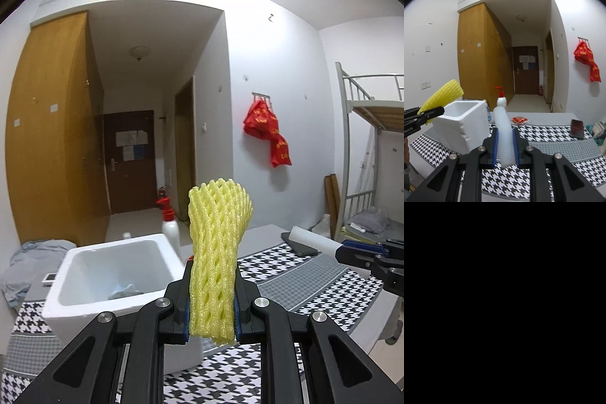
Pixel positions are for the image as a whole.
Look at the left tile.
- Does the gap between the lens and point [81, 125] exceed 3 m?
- no
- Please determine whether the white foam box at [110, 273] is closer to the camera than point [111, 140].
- yes
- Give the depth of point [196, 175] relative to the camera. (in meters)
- 2.25 m
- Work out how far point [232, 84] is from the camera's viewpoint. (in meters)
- 1.33 m
